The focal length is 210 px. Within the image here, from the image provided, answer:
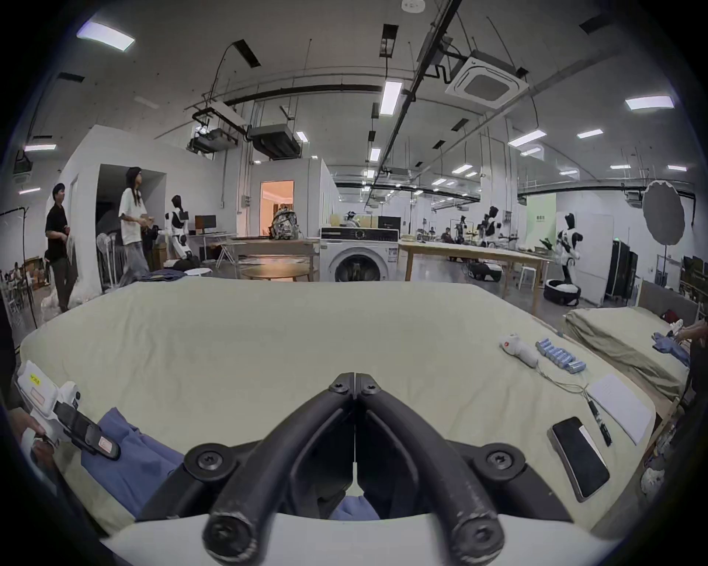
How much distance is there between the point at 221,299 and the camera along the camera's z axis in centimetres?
72.6

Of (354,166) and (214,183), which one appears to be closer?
(214,183)

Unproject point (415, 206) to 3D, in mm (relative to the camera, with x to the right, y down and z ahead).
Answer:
(2488, -3074, 7846)

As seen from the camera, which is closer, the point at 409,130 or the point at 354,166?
the point at 409,130

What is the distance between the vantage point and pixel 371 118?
628.7 cm

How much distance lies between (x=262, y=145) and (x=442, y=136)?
713.7 centimetres

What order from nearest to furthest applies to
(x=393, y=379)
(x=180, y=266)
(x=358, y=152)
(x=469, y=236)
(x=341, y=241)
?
(x=393, y=379) < (x=341, y=241) < (x=180, y=266) < (x=469, y=236) < (x=358, y=152)

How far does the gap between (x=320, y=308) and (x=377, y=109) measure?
8005 mm

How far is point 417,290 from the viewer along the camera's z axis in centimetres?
94.7

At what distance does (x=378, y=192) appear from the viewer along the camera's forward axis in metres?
7.989

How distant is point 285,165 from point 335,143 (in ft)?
10.719

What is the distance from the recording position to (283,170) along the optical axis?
19.112 ft

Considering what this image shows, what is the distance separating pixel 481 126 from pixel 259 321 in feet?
23.108

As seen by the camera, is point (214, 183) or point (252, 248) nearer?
point (252, 248)

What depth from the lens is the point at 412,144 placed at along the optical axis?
7795 millimetres

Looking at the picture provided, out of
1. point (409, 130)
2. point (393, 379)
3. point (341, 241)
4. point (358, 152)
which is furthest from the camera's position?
point (358, 152)

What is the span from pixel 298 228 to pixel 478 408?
71.03 inches

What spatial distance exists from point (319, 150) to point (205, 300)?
9317mm

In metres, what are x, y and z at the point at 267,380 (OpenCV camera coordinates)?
(-0.163, 0.185, 0.346)

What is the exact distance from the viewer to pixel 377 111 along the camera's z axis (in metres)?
5.832

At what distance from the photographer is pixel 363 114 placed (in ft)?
19.719

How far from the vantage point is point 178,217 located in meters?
2.780

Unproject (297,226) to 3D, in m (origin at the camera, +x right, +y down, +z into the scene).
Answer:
(-0.503, -0.497, 1.769)
